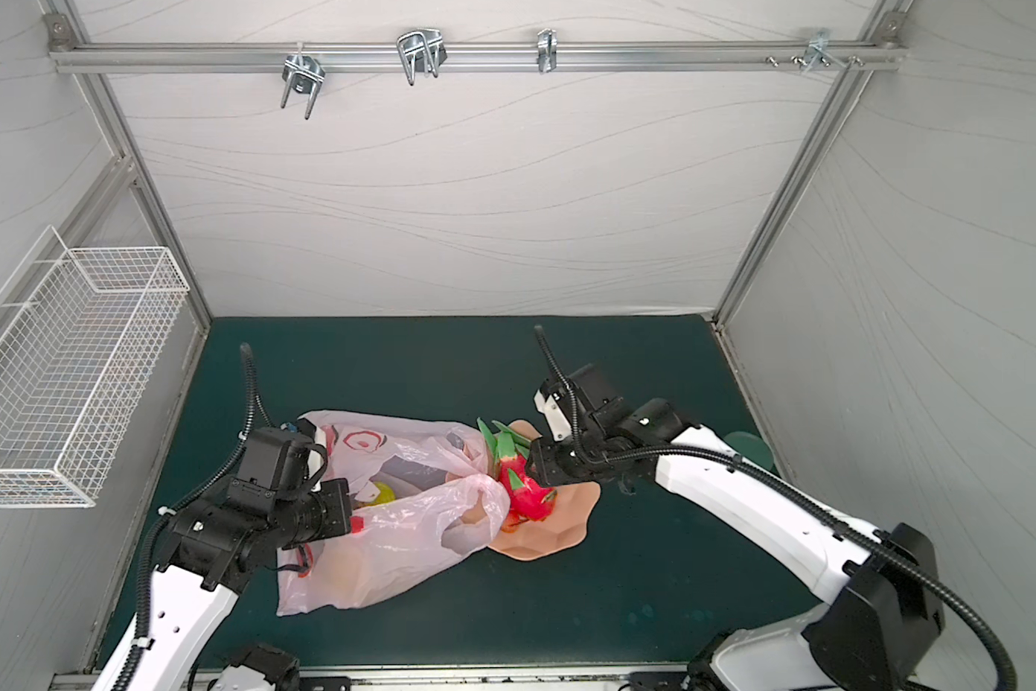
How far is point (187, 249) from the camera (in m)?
1.128
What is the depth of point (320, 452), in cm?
57.7
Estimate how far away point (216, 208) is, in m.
1.065
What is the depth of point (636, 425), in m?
0.579
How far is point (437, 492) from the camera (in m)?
0.714
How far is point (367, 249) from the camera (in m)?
1.128
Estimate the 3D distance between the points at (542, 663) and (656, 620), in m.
0.190
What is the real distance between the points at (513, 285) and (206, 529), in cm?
89.4
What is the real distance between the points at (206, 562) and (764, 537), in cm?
49.4
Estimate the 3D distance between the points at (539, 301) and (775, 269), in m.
0.485
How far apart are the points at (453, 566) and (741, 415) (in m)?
0.694
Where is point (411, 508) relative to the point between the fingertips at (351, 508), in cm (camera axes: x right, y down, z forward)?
8.3, -0.9, -2.9
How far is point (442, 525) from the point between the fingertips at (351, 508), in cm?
13.1
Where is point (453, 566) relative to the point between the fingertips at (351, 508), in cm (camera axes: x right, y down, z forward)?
13.9, 8.5, 2.0
